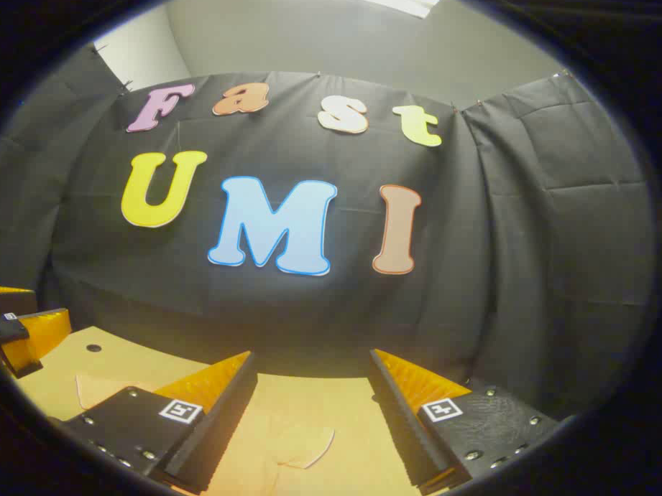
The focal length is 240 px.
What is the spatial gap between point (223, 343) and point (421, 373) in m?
0.60

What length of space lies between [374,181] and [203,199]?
528 millimetres

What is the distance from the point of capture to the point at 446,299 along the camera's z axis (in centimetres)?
65.8

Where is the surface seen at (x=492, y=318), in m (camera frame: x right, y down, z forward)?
(0.566, 0.267, 0.618)

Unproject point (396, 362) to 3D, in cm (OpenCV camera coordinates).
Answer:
(4.2, 8.0, 12.3)

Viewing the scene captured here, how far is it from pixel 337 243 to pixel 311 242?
0.07 meters

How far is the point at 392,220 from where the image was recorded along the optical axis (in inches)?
26.63

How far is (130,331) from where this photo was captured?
1.532 feet

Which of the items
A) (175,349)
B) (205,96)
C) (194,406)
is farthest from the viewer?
(205,96)

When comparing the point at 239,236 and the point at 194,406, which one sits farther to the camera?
the point at 239,236

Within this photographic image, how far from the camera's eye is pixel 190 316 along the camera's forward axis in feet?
1.75

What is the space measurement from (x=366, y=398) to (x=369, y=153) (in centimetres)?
83.3

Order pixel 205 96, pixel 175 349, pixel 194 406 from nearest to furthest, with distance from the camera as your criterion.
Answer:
pixel 194 406, pixel 175 349, pixel 205 96

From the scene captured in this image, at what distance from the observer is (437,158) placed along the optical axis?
75.2 centimetres

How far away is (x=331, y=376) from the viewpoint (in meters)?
0.59

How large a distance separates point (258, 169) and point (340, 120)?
0.36 meters

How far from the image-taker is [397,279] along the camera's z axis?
2.167 ft

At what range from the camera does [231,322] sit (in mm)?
556

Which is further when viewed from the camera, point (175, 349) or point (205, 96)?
point (205, 96)

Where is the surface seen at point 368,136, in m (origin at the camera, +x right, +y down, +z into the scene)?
(0.140, -0.451, 0.721)

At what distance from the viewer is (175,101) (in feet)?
1.98

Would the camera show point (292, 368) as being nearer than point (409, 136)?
Yes

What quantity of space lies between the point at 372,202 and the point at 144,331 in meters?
0.85
